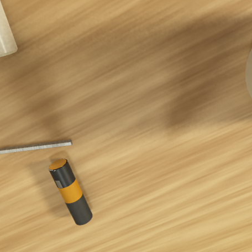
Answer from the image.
Quick one: depth of the battery at column 70, row 191? [millimetres]
194 mm
How far from the camera would you say pixel column 198, row 175 is? [millimetres]
207 mm
checking depth order, pixel column 243, row 25 or pixel column 225, row 166 nearer the camera?
pixel column 243, row 25
What's the distance to pixel column 97, row 135 from the camera position? [millimetres]
193 mm
distance camera pixel column 39, row 64
[millimetres]
174 mm
